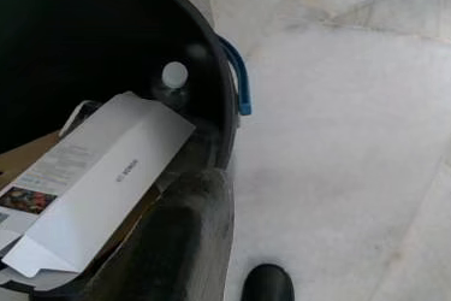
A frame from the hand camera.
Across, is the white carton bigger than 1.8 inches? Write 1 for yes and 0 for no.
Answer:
1
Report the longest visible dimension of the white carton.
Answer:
Around 9.7 inches
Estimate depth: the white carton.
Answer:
Around 17.7 inches
